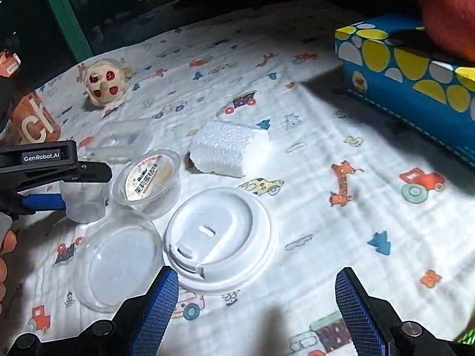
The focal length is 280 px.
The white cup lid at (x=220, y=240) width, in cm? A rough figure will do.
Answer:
About 8 cm.
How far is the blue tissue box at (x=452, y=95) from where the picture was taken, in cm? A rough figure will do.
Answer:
Approximately 17 cm.
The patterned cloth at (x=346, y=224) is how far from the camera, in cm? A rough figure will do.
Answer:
Roughly 20 cm from the viewpoint.
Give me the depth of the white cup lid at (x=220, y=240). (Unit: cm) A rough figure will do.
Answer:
About 20 cm.
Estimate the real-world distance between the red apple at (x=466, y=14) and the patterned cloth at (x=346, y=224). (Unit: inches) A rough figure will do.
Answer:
It comes to 7 in.
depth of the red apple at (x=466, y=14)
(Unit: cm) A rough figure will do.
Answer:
The red apple at (x=466, y=14) sits about 13 cm away.
